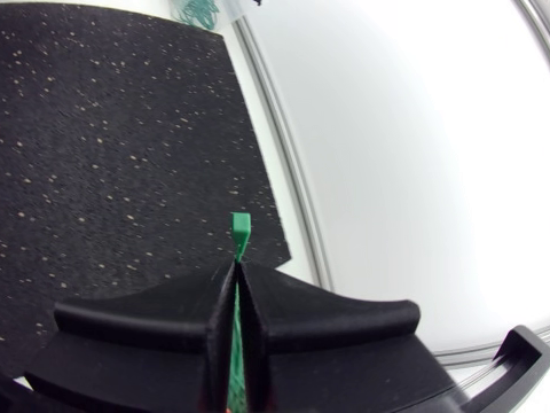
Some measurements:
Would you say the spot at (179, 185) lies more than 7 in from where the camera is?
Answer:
Yep.
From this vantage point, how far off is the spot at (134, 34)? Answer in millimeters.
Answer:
Roughly 372 mm.
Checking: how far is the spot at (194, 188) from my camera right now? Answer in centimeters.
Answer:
Roughly 42.2 cm.
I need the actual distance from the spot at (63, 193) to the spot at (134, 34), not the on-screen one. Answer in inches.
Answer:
Roughly 13.5 in.
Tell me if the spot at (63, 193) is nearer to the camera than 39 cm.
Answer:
Yep.
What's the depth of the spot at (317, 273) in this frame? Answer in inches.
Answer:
Roughly 26.0 in.
